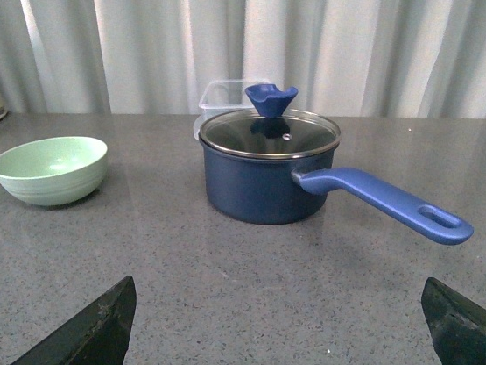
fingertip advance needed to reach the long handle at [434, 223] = 12.1 centimetres
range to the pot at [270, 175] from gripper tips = 26.8 centimetres
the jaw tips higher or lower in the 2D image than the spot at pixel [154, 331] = Higher
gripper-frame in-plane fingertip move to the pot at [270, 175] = Right by 1.8 centimetres / down by 8.2 centimetres
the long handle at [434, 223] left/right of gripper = Right
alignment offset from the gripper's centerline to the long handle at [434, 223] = Right by 12.0 centimetres / down by 5.6 centimetres
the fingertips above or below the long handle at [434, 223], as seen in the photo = Below
